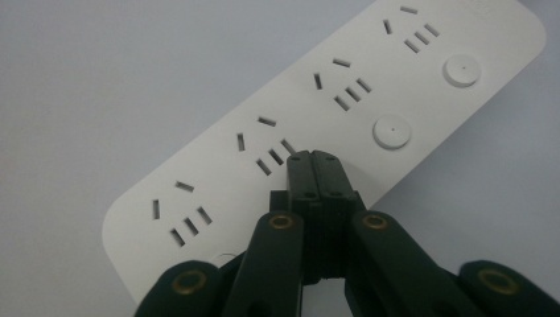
How much jaw opening does the round button require?
14 mm

I'm wondering how far the power strip near (344, 99) is from the round button near (391, 132).
A) 37 mm B) 23 mm
B)

